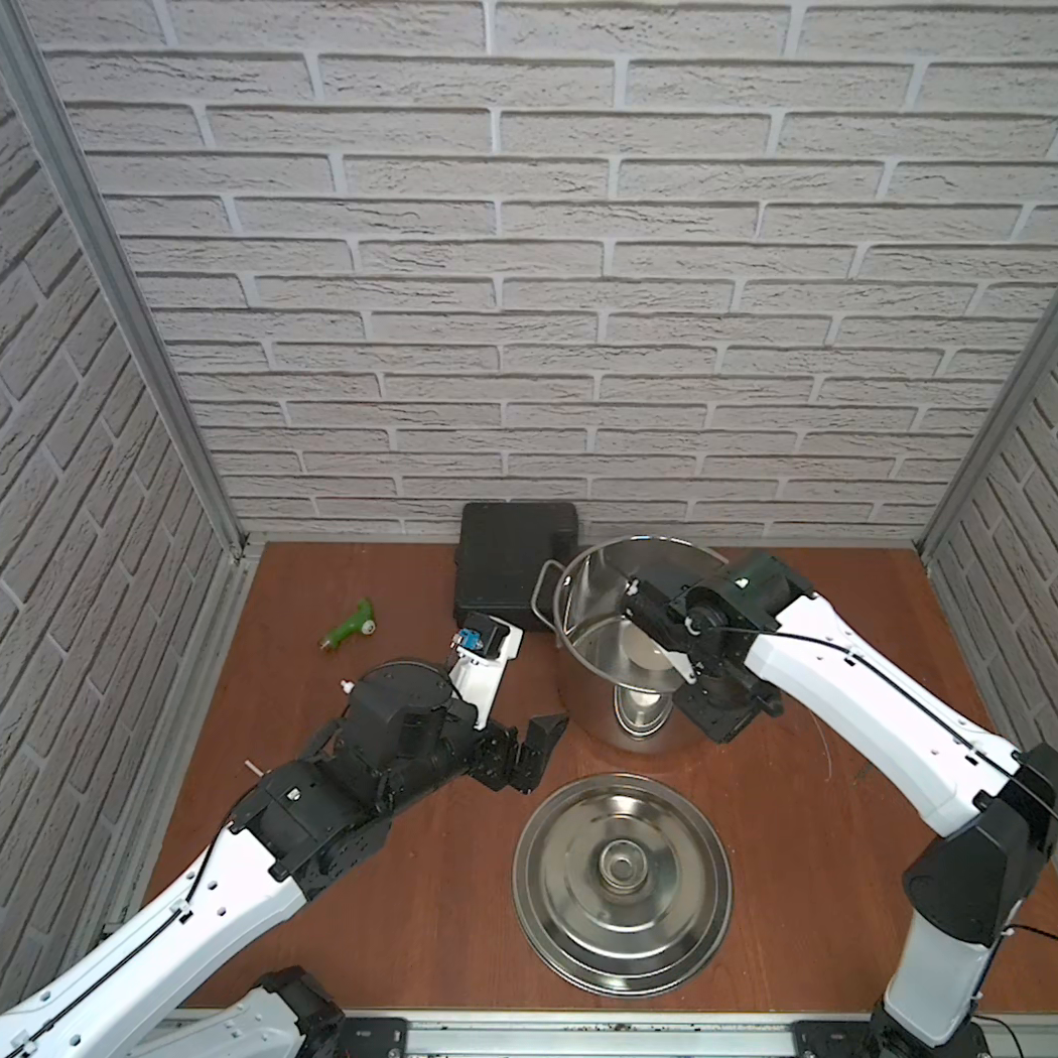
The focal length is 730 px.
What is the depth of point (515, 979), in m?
0.806
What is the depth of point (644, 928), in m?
0.822
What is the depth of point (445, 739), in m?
0.596
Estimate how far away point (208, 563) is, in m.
1.202
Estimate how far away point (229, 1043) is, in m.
0.577
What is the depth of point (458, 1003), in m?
0.796
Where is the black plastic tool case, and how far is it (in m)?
(503, 546), 1.160 m
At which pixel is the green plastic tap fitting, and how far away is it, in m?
(361, 620), 1.097 m
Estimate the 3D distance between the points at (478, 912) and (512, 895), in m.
0.044
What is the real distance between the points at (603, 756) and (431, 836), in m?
0.247
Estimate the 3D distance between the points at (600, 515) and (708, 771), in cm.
47.0
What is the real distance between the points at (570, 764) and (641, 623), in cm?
37.9
